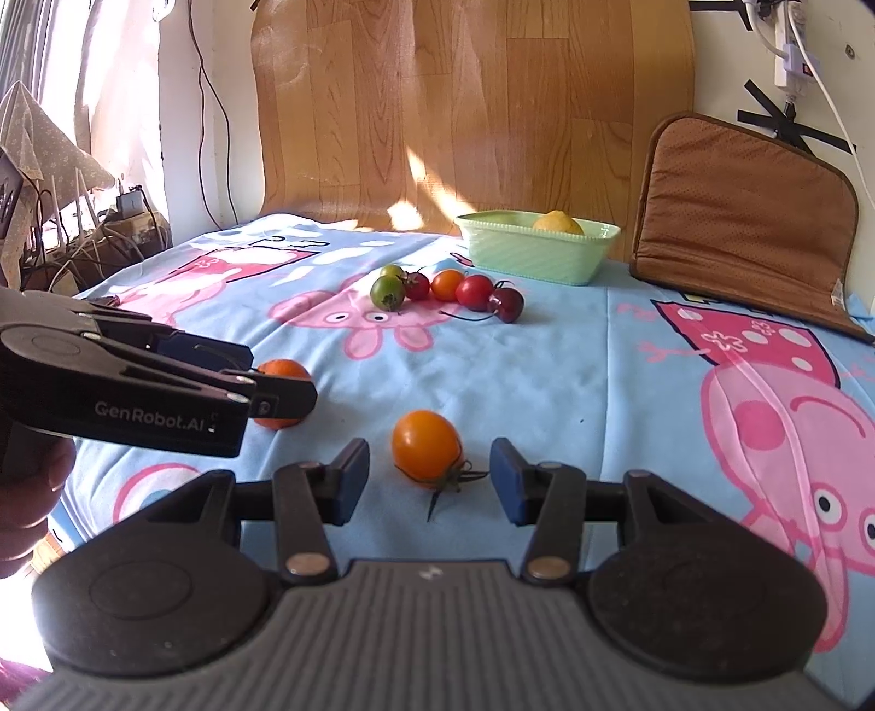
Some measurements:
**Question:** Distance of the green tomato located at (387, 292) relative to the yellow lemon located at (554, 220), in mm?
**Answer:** Approx. 238 mm

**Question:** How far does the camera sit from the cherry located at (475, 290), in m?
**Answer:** Approx. 0.314 m

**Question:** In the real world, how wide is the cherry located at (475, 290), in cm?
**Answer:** Approx. 2.8 cm

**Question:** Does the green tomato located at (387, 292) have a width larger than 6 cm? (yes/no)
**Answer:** No

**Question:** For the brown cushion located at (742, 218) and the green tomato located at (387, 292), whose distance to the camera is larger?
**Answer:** The brown cushion

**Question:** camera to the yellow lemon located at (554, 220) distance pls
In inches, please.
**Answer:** Approx. 17.2 in

